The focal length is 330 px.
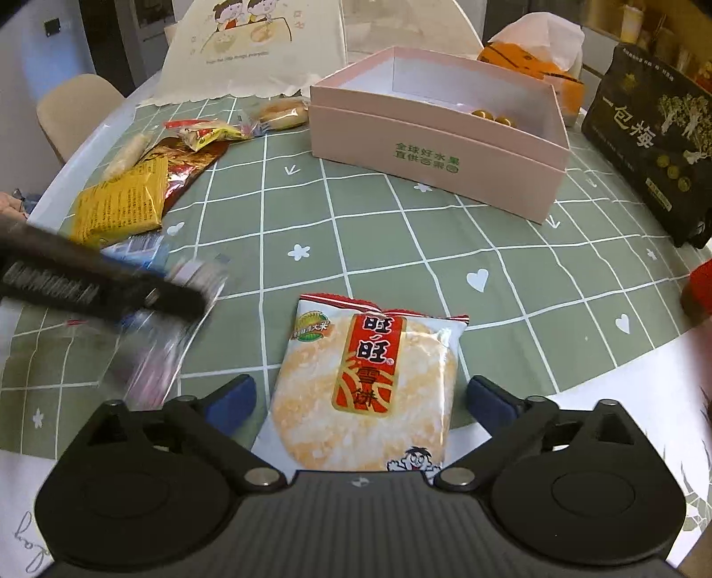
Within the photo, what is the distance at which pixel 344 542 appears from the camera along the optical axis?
0.135ft

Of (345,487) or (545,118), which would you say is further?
(545,118)

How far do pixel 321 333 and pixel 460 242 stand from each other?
11.4 centimetres

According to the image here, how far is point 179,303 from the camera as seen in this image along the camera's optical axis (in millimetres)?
138

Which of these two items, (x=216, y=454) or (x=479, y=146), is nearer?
(x=216, y=454)

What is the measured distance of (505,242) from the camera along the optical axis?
210mm

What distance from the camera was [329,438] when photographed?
11.6 centimetres

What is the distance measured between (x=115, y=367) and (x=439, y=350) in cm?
18.0

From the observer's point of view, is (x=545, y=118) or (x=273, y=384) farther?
(x=545, y=118)

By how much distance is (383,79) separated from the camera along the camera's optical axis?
32.4cm

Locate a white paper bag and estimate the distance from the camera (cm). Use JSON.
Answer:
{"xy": [249, 45], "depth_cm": 36.2}

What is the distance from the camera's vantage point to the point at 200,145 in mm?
263

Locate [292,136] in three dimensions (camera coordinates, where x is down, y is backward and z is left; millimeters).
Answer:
(-164, -298, 68)

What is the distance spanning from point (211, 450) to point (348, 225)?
179 millimetres

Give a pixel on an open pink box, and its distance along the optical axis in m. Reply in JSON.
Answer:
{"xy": [401, 142], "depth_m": 0.225}

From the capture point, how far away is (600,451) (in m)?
0.054

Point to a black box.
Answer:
(654, 147)

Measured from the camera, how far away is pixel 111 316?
97mm

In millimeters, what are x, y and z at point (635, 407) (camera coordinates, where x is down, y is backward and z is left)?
(63, -138, -163)

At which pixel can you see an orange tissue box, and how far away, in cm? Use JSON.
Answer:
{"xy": [534, 67], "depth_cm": 31.1}

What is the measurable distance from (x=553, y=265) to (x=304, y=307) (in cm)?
16.6
